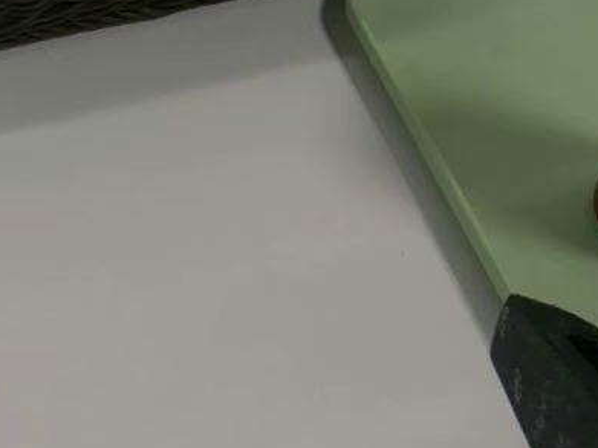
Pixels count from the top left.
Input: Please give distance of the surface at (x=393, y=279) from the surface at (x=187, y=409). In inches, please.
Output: 3.6 in
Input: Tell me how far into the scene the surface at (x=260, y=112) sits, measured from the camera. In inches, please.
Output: 16.6 in
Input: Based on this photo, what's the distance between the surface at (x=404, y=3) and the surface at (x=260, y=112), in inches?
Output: 3.5 in
